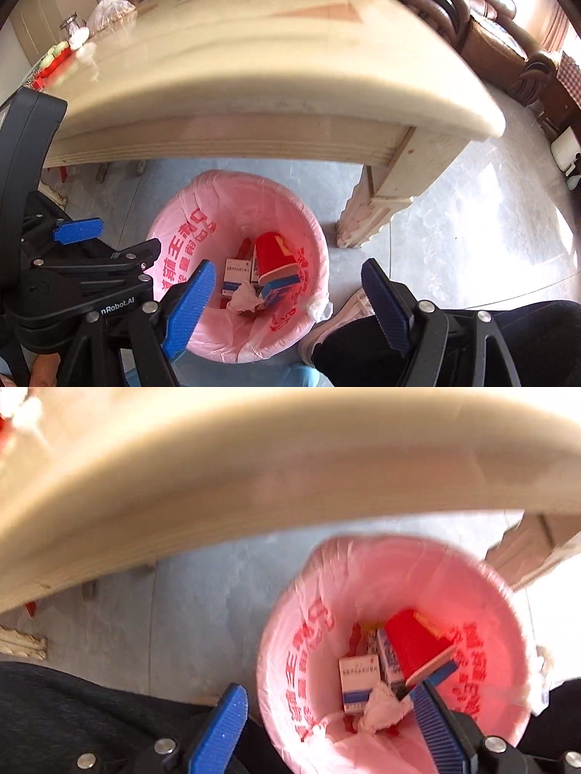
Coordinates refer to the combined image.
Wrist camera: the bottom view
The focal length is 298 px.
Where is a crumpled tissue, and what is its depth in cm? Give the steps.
Position in the image: (381, 713)
Endpoints: (365, 704), (398, 723)
Apparent size = √((398 - 365)² + (723 - 704)²) = 38 px
True size ≈ 5.3 cm
Depth = focal length · true size / apparent size = 298 · 5.3 / 38 = 41.6 cm
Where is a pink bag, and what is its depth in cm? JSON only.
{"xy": [285, 651], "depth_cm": 28.1}
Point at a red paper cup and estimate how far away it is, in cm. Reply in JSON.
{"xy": [411, 636], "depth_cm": 38.3}
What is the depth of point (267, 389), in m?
0.08
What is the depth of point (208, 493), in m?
0.11
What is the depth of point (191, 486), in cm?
10.2
